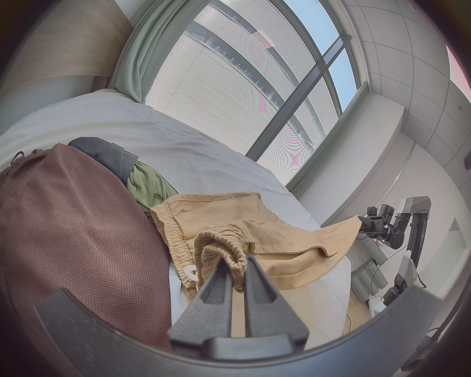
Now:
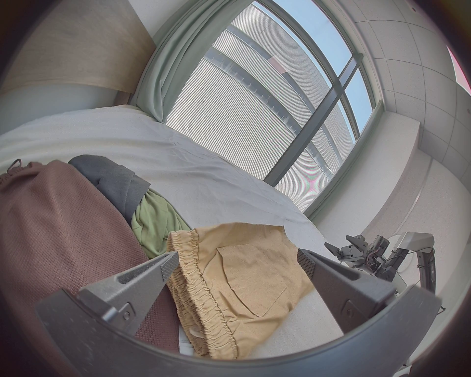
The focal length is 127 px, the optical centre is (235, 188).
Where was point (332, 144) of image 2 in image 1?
[313, 121]
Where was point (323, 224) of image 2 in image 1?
[305, 197]
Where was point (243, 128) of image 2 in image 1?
[223, 104]
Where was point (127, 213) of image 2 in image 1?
[123, 178]
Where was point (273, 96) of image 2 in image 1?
[254, 72]
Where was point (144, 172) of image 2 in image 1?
[131, 149]
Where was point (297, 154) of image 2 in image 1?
[279, 128]
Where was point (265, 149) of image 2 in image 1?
[246, 124]
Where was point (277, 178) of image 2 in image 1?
[259, 152]
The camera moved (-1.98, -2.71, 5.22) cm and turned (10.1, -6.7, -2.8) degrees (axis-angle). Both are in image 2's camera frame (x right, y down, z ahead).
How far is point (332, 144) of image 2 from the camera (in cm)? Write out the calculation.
Match in image 1: (313, 121)
Lens distortion: too large to triangulate
Depth by eye: about 149.6 cm
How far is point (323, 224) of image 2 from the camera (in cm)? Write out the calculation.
Match in image 1: (305, 197)
Lens distortion: too large to triangulate
Depth by eye: about 175.5 cm
